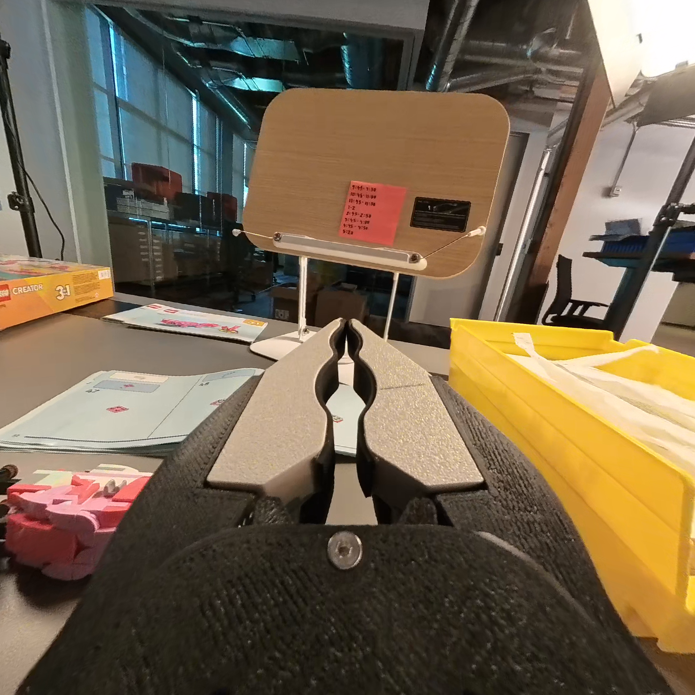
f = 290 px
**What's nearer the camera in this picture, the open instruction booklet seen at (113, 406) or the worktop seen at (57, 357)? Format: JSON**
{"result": "open instruction booklet"}

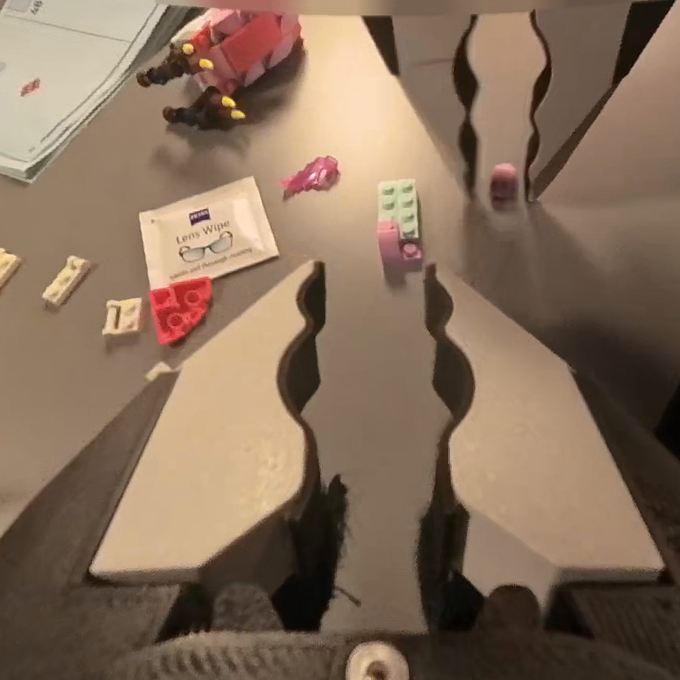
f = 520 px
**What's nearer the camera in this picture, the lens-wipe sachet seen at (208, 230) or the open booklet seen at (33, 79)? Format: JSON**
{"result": "lens-wipe sachet"}

